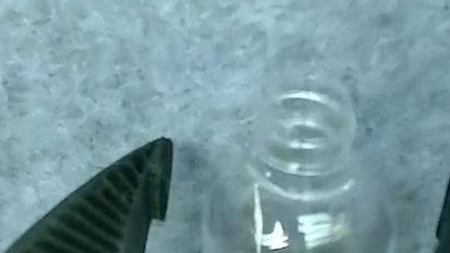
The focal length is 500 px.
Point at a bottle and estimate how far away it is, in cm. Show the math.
Location: (297, 229)
Opposite edges: (210, 193), (386, 200)
Apparent size = √((386 − 210)² + (200 − 193)²) = 176 px
Physical size ≈ 4.4 cm
Depth = focal length × physical size / apparent size = 500 × 4.4 / 176 = 12.5 cm
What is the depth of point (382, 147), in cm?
12.3
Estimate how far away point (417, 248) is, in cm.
13.1
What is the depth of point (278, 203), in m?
0.121
